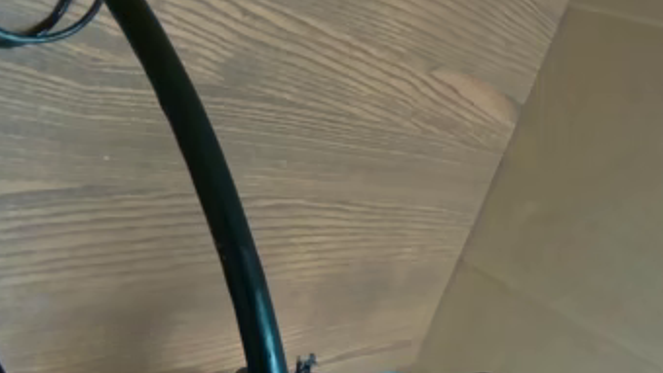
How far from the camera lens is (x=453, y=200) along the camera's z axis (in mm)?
861

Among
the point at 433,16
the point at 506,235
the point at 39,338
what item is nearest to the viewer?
the point at 39,338

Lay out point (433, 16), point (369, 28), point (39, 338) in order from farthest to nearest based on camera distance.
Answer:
point (433, 16), point (369, 28), point (39, 338)

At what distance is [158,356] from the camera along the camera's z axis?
0.568 meters

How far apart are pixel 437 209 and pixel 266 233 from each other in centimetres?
30.6

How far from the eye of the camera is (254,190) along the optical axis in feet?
1.872

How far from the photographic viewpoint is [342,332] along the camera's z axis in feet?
2.592

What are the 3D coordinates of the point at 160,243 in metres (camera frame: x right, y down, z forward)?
(-0.141, 0.046, 0.515)

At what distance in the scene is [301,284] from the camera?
0.685 m

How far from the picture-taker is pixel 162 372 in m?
0.581

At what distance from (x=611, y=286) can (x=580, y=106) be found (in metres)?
0.236

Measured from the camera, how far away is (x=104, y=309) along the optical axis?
49.9 centimetres

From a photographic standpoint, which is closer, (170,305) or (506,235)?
(170,305)

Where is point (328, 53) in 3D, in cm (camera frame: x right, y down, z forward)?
(-0.4, -11.9, 56.9)

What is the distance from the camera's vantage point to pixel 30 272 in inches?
17.17

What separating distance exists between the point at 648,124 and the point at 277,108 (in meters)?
0.510

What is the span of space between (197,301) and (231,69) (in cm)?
21.8

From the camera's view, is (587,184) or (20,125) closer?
(20,125)

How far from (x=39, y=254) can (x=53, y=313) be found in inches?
2.18

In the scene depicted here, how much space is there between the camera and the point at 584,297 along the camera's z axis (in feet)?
2.773

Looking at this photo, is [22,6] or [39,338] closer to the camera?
[22,6]

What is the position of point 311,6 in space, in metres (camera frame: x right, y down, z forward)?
(-0.018, -0.151, 0.530)

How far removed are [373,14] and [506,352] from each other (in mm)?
542
